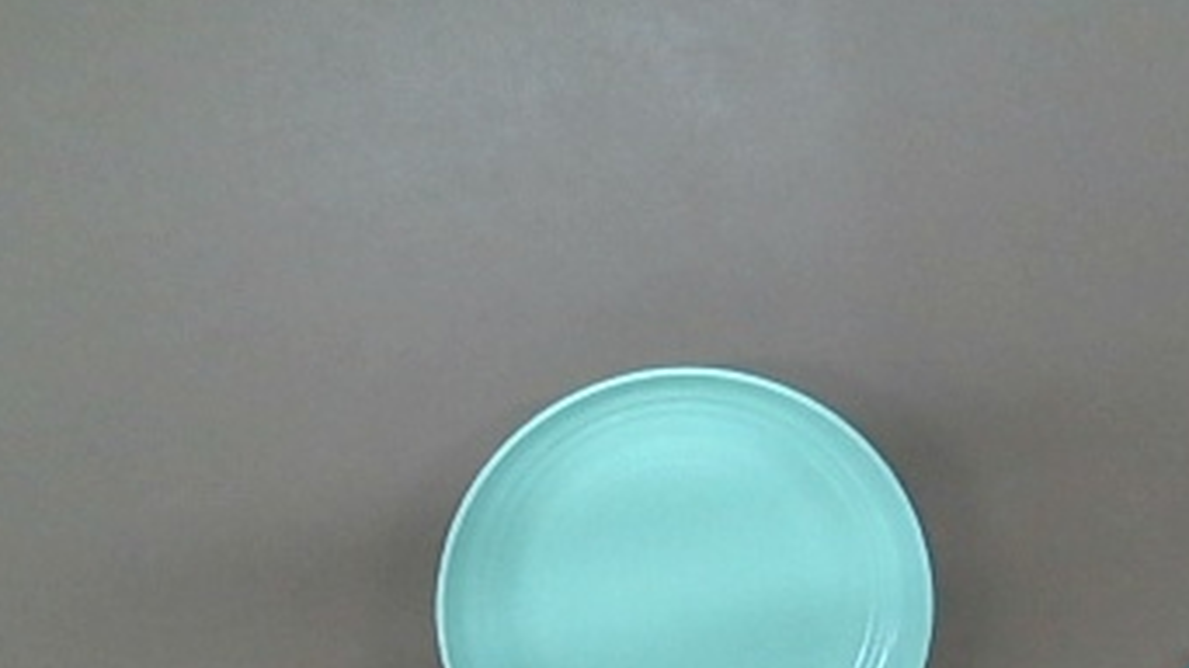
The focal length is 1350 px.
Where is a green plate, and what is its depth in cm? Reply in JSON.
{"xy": [686, 565], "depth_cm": 55.5}
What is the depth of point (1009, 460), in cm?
55.3
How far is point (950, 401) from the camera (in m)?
0.548
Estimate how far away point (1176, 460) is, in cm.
55.5
